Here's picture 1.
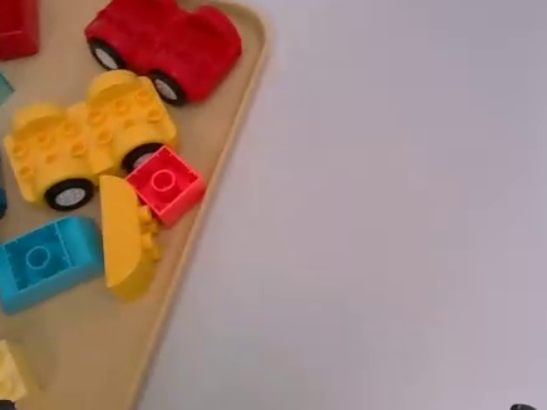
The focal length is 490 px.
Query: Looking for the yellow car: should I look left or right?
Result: left
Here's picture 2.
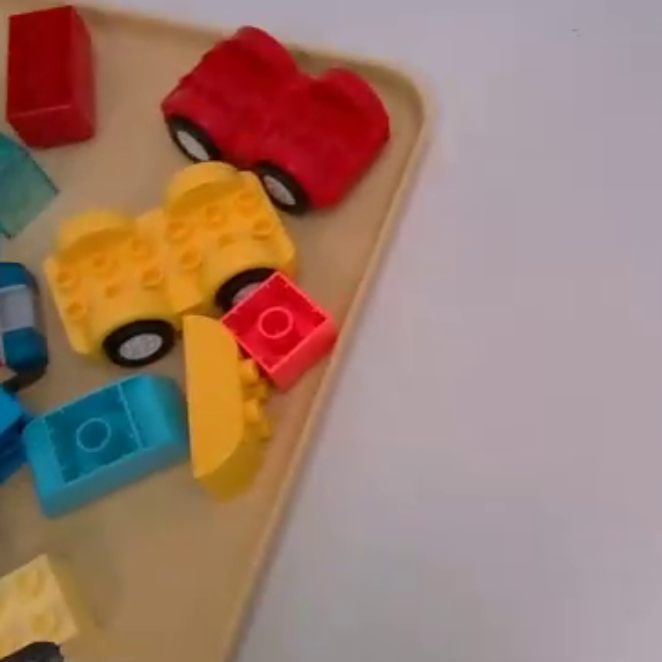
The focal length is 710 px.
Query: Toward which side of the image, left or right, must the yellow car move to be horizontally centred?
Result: right
